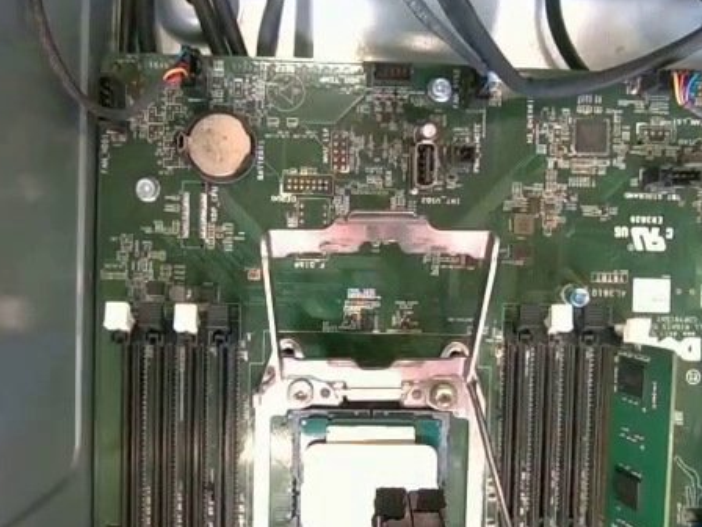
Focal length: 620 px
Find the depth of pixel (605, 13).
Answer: Maybe 22.0 centimetres.
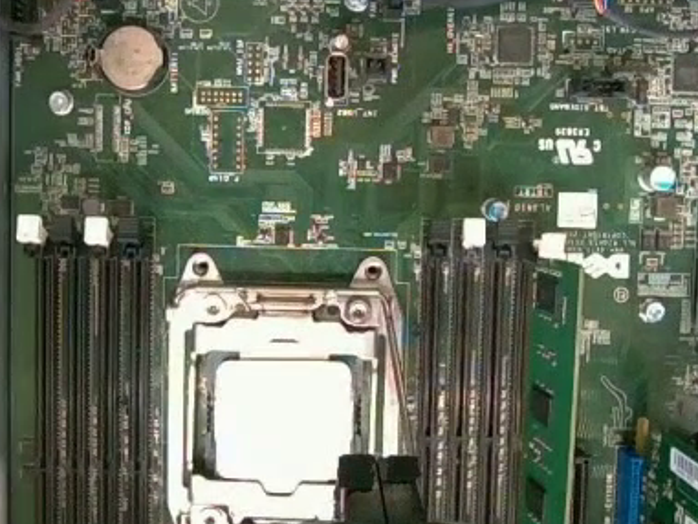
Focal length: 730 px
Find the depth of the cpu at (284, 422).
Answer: Maybe 23.5 centimetres.
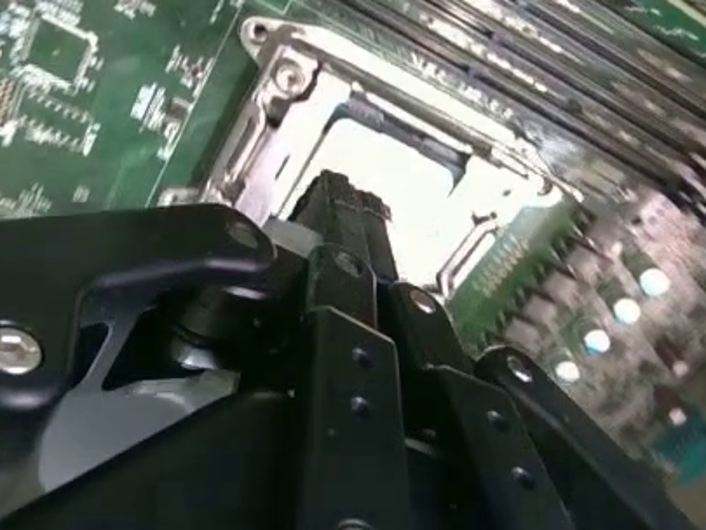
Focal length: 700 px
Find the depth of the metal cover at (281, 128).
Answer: Maybe 18.6 centimetres.
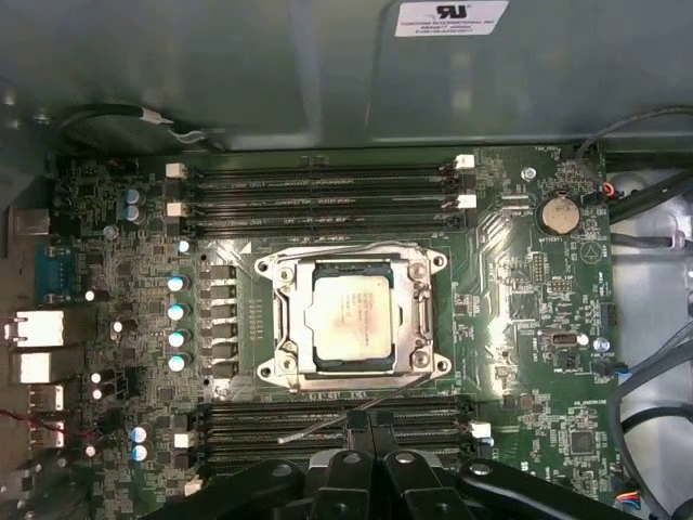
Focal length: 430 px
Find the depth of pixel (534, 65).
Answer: Maybe 15.5 centimetres.
